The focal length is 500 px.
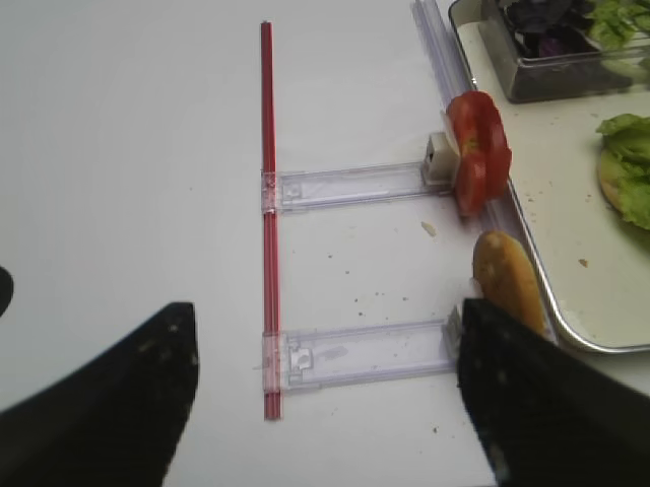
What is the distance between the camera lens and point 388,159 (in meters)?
0.42

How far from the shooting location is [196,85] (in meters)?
0.49

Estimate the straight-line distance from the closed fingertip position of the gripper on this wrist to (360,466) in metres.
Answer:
0.21

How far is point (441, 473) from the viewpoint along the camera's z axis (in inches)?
11.42

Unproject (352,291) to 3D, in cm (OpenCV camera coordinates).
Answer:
(1.9, 5.2, 35.7)

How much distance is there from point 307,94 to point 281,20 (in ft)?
0.39

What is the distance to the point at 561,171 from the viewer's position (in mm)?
402

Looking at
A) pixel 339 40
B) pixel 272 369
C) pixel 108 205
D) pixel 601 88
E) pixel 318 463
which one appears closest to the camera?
pixel 318 463

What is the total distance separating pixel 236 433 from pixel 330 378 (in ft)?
0.22

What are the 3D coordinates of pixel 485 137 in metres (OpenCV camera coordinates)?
(0.112, -0.058, 0.351)

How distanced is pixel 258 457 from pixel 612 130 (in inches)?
13.71

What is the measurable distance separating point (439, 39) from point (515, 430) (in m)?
0.47

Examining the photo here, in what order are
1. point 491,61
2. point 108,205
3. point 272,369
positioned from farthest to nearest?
point 491,61 > point 108,205 > point 272,369

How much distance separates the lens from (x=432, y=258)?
36.8 cm

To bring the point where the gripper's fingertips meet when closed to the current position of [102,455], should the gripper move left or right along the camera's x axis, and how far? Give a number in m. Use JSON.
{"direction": "left", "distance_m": 0.034}

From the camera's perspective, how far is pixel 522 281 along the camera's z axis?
0.26 metres

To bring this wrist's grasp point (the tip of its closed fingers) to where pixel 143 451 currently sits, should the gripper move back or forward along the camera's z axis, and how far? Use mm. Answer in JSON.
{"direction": "back", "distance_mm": 31}

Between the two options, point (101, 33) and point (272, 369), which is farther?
point (101, 33)

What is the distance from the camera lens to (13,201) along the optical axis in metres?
0.42

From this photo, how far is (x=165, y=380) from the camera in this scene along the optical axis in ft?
0.32

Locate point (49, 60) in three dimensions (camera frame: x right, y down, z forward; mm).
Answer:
(-288, -166, 521)

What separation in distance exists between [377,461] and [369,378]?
0.05m

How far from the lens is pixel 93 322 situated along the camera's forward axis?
35.5cm

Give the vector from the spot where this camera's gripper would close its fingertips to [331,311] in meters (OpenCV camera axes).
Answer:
(0.003, 0.037, 0.228)

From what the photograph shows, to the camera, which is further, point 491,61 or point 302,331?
point 491,61

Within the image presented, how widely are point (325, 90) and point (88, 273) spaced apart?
25.9 centimetres

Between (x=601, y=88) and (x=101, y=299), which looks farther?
(x=601, y=88)
